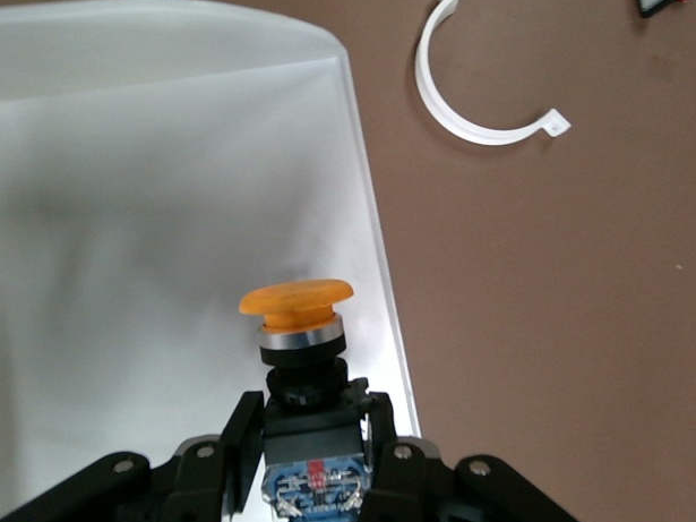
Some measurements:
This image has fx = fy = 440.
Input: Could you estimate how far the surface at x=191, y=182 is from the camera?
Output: 8.4 inches
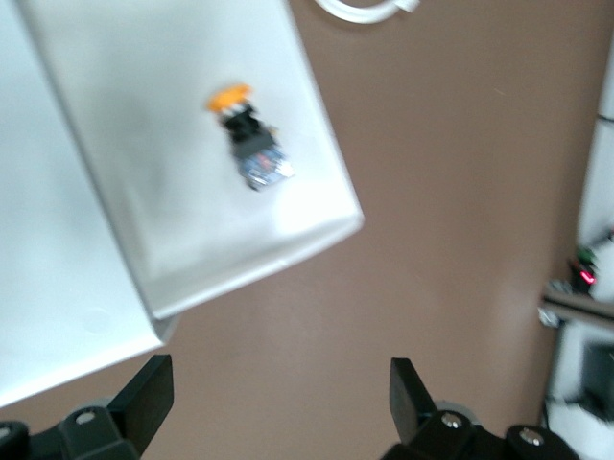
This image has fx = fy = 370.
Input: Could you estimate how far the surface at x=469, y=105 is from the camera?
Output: 23.0 inches
